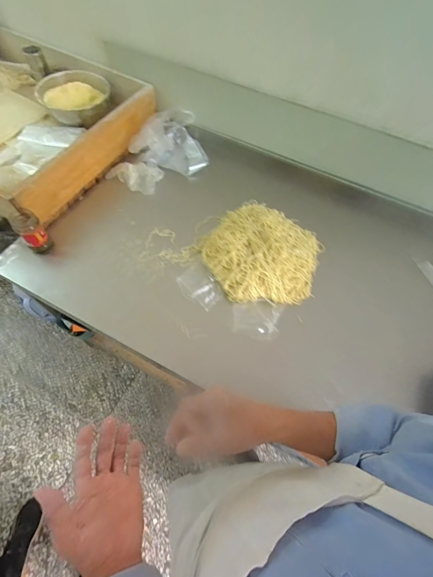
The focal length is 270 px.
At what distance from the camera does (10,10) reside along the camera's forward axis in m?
1.002

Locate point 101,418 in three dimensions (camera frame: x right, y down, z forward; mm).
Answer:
(-537, 608, 1273)

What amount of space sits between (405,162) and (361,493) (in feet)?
2.920

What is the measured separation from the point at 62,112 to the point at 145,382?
117.9 centimetres

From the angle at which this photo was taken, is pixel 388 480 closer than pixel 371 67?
Yes

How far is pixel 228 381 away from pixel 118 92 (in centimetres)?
107.7

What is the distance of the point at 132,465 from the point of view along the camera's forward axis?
37.2cm

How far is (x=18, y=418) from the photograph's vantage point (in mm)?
1258

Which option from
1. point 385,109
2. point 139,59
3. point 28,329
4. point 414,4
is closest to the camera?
point 414,4

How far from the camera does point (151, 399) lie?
133.3 cm

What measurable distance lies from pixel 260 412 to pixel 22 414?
4.643 feet

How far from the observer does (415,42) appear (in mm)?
628

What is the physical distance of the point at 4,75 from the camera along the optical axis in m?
1.098

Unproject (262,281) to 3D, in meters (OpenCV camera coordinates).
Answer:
(0.122, -0.018, 0.728)

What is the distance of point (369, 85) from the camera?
79.5cm

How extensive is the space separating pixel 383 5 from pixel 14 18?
125.8 centimetres

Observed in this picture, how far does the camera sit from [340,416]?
1.188 feet

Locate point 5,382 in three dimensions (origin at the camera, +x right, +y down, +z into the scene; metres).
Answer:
(-1.024, 0.459, 1.322)

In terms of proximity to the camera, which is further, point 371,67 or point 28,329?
point 28,329

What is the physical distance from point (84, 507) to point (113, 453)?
0.078 m

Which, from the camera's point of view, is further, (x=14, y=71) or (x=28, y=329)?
(x=28, y=329)

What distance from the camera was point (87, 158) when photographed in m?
0.851

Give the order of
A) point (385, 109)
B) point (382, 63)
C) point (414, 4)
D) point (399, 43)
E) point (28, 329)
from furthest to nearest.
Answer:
point (28, 329) > point (385, 109) > point (382, 63) > point (399, 43) > point (414, 4)
